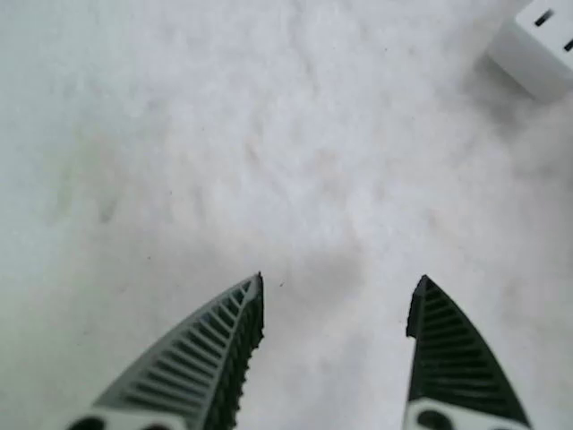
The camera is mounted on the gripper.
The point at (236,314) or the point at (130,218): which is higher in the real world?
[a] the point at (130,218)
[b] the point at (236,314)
[b] the point at (236,314)
